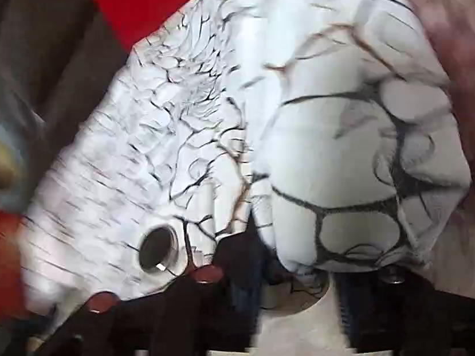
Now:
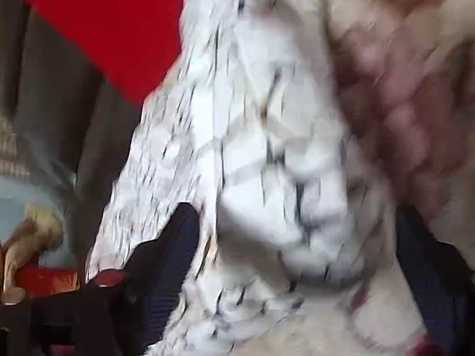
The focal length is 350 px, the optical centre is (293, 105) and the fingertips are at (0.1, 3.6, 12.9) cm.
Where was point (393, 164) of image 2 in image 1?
[468, 127]
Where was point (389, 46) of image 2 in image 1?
[464, 8]
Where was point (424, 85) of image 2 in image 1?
out of view
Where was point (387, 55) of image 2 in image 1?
[459, 16]
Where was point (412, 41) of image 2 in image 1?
out of view
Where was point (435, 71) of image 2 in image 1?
out of view
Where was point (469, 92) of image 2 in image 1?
out of view
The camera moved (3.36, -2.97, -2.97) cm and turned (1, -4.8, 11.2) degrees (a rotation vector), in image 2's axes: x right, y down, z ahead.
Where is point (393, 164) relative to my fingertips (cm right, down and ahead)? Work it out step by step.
Match in image 1: (468, 127)
Lens distortion: too large to triangulate
Estimated depth ≈ 15.1 cm
Right of the camera ≈ 4.5 cm
Down from the camera ≈ 2.7 cm
From the fingertips = (right, down, depth) - fingertips = (4.5, 2.7, 15.1) - (0.1, 3.6, 12.9) = (4.4, -0.9, 2.2) cm
Is that point where the fingertips would close? no
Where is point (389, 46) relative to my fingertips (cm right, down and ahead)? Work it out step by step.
Match in image 1: (464, 8)
Lens distortion: too large to triangulate
Estimated depth ≈ 17.0 cm
Right of the camera ≈ 4.9 cm
Down from the camera ≈ -3.0 cm
From the fingertips = (right, down, depth) - fingertips = (4.9, -3.0, 17.0) - (0.1, 3.6, 12.9) = (4.8, -6.6, 4.1) cm
Is that point where the fingertips would close? no
